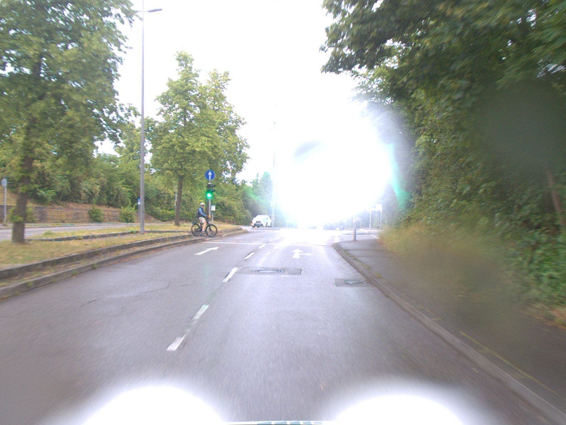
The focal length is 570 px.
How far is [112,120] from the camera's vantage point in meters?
15.8

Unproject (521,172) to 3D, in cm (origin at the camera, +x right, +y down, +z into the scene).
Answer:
(505, -81, 1216)

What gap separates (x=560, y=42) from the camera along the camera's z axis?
23.3 ft

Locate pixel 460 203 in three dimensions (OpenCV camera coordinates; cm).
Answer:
(451, -22, 1463)

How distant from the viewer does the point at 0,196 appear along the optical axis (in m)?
43.7

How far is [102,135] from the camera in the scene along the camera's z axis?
1503 cm

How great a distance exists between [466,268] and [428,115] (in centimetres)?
863

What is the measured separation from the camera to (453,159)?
17.0 meters

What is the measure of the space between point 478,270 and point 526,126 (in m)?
3.50

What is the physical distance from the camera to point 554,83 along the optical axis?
8.61 metres

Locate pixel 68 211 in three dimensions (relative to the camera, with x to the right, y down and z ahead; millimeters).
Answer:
(-18882, -35, 49976)

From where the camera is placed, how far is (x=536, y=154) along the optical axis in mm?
10939

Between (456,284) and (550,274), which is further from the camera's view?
(456,284)

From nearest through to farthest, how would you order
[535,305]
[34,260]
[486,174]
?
[535,305], [34,260], [486,174]

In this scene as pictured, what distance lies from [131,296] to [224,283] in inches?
103

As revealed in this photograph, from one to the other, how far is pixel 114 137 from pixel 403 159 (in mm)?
13465

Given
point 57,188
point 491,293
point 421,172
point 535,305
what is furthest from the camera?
point 57,188

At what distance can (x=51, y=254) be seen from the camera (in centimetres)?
1382

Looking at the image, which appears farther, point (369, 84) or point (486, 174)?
point (369, 84)

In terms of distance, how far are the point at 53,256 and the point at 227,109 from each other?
31.7m

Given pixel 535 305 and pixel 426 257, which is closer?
pixel 535 305

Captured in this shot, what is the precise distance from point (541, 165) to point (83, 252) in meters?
10.8

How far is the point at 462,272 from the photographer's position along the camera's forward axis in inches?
435
